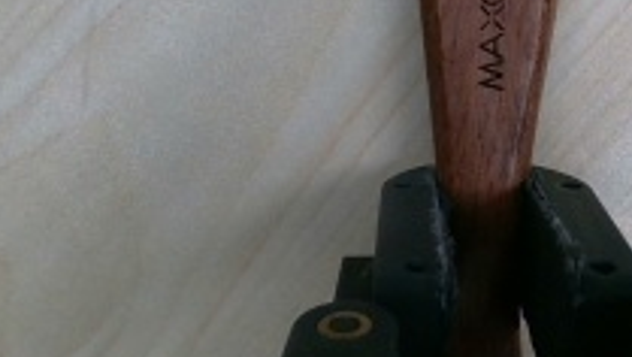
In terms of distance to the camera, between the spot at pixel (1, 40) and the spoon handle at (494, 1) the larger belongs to the spot at pixel (1, 40).
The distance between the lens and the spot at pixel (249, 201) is 11.5 cm.
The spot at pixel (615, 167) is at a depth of 10.4 cm.
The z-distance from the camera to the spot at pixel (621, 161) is 10.3 cm.
